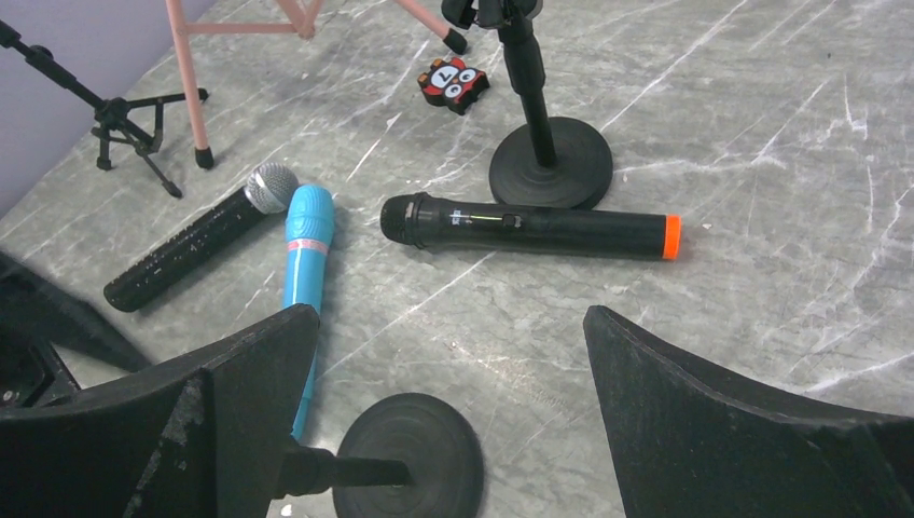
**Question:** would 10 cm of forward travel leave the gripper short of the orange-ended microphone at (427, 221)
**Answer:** yes

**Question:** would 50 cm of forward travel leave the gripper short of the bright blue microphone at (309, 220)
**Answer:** no

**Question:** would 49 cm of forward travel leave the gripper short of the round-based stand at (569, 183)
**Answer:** no

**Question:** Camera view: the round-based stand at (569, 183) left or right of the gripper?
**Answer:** right

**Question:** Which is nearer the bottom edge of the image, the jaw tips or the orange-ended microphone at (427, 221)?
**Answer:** the jaw tips

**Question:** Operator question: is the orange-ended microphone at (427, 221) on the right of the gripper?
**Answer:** no

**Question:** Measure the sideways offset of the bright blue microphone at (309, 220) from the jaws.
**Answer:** left by 5.5 in

